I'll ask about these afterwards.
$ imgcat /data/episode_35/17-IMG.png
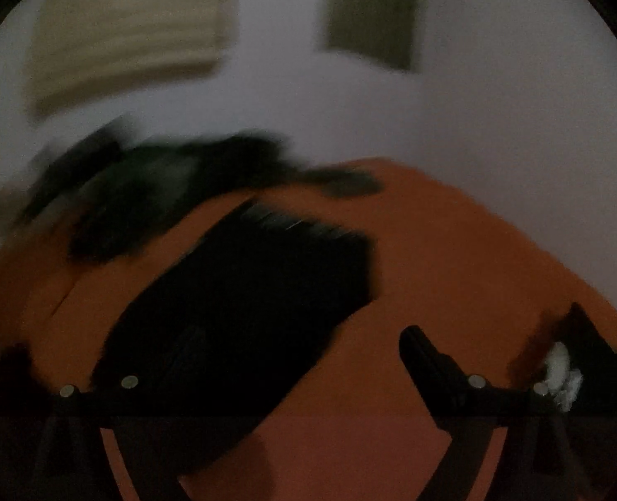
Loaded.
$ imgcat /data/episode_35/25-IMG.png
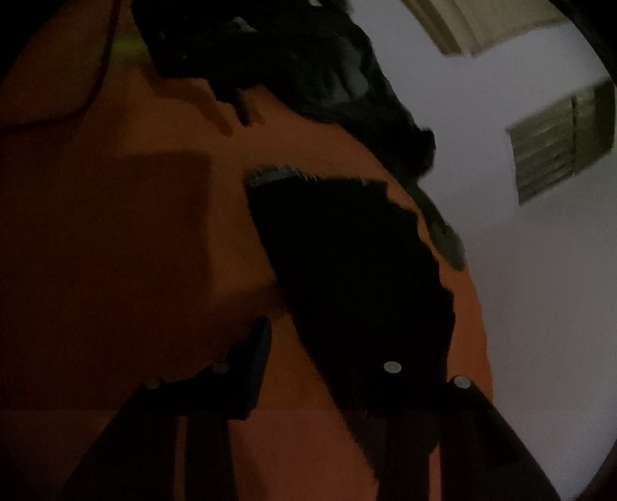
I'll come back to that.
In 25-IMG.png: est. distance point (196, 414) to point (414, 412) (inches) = 3
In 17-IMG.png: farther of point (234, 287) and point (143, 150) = point (143, 150)
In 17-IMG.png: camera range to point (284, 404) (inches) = 11
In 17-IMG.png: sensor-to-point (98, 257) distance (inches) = 17
